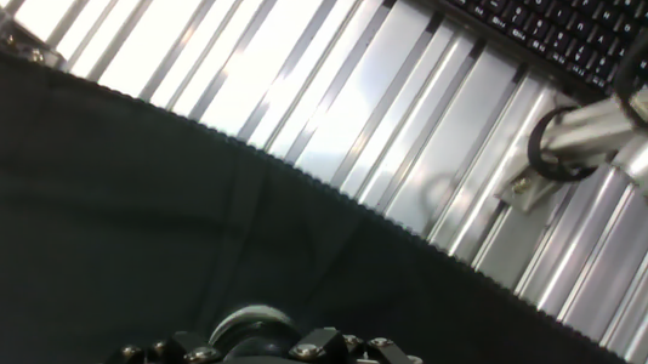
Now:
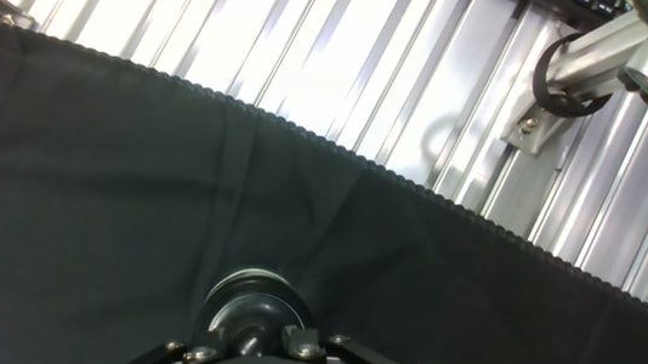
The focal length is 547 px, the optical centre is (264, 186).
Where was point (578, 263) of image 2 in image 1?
[561, 316]
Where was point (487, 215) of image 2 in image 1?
[478, 266]
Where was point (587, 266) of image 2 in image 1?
[570, 319]
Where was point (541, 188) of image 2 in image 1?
[530, 242]
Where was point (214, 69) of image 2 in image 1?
[229, 113]
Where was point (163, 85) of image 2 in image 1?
[180, 128]
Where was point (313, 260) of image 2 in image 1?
[312, 300]
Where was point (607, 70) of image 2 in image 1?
[597, 147]
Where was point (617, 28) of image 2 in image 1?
[608, 110]
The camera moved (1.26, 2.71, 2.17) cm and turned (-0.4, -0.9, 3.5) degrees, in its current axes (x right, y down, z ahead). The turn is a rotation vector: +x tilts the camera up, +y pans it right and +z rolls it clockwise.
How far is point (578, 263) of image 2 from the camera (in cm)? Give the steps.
Same point in image 1: (561, 316)
Lens distortion: small
Without the rotation = (561, 316) rotated by (0.4, 0.9, -3.5) degrees = (579, 294)
Parallax in y = 294 - 263 = 31 px
Pixels from centre = 294 - 186 = 108 px
Depth = (focal length * move down - pixels from centre * move ahead) / parallax = (547 * 2.71 - 108 * 2.17) / 31 = (1482.37 - 234.36) / 31 = 1248.01 / 31 = 40.3 cm
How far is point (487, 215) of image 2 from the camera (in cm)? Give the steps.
Same point in image 1: (478, 266)
Lens distortion: small
Without the rotation = (478, 266) rotated by (0.4, 0.9, -3.5) degrees = (492, 249)
Parallax in y = 249 - 215 = 34 px
Pixels from centre = 249 - 186 = 63 px
Depth = (focal length * move down - pixels from centre * move ahead) / parallax = (547 * 2.71 - 63 * 2.17) / 34 = (1482.37 - 136.71) / 34 = 1345.66 / 34 = 39.6 cm
